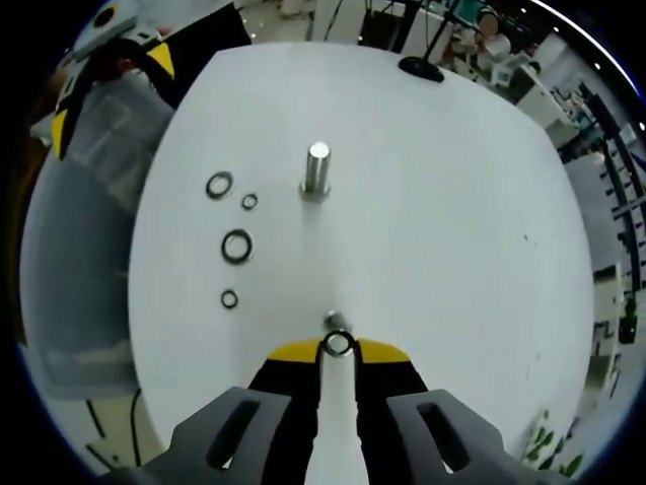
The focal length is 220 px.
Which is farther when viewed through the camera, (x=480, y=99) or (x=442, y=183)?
(x=480, y=99)

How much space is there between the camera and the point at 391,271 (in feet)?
0.682

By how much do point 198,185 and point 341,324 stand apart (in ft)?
0.711

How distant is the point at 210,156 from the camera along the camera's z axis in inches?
8.87

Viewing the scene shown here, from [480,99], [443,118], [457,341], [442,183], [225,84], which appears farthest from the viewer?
[480,99]

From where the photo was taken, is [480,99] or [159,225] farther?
[480,99]

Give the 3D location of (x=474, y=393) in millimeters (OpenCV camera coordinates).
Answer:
(194, 195, 174)

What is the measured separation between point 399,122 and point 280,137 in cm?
17.3

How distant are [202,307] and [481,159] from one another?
1.462 ft

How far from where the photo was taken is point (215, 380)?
0.162 m

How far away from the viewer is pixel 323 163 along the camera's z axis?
0.167 metres

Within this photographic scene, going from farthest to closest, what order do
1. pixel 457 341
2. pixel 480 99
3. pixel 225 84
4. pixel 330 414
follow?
pixel 480 99
pixel 225 84
pixel 457 341
pixel 330 414

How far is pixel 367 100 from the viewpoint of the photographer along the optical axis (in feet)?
0.901

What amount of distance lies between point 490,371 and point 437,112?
0.422 metres

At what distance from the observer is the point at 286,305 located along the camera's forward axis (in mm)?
190

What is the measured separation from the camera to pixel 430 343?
0.191 metres

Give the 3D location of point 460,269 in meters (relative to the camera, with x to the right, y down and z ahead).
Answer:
(0.162, 0.031, 0.216)

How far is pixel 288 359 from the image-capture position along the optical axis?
7.8 centimetres

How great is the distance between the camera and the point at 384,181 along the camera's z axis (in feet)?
0.772

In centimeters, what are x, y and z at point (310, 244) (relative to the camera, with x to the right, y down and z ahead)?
(-1.2, 0.1, 20.8)

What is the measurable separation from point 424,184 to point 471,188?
87 millimetres

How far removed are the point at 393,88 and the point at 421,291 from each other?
337 millimetres

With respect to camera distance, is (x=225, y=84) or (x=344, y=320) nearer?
(x=344, y=320)
